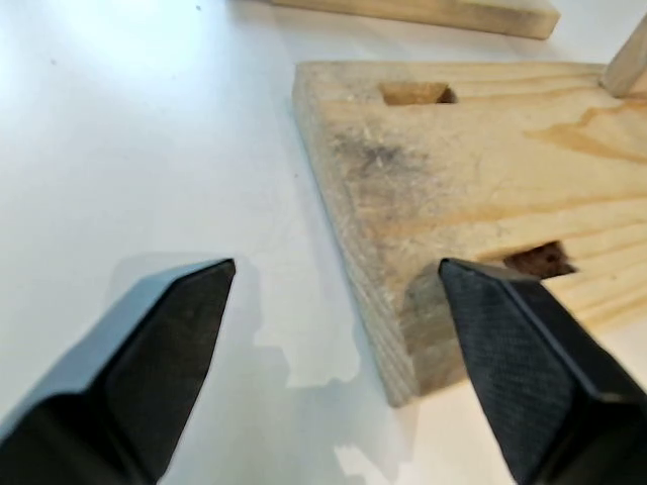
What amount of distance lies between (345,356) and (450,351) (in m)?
0.034

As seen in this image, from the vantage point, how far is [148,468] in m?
0.060

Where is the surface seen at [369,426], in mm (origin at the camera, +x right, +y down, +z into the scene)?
(13, 54, 98)

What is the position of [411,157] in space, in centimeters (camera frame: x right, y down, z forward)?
(3.2, -3.8, 11.8)

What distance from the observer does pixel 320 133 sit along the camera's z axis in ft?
0.396

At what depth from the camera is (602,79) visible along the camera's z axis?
170mm

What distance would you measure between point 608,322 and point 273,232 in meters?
0.126

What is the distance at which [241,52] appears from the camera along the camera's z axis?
7.04 inches

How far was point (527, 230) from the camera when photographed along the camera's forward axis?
0.112 m

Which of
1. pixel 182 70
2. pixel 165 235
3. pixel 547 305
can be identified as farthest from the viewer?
pixel 182 70

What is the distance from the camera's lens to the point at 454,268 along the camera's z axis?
90 millimetres

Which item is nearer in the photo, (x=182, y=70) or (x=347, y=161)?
(x=347, y=161)

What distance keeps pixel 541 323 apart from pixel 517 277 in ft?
0.052

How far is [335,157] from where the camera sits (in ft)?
0.367

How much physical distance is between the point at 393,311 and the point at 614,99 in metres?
0.189

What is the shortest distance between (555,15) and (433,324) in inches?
11.18

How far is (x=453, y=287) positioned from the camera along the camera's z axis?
0.297ft

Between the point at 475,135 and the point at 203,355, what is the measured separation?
132 millimetres

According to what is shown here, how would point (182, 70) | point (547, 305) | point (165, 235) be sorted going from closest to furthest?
point (547, 305) < point (165, 235) < point (182, 70)

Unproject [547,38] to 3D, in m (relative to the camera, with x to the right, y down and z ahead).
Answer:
(0.179, -0.178, 0.247)

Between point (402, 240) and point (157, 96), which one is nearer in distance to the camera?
point (402, 240)

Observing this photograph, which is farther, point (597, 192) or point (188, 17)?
point (188, 17)

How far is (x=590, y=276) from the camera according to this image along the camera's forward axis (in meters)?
0.110
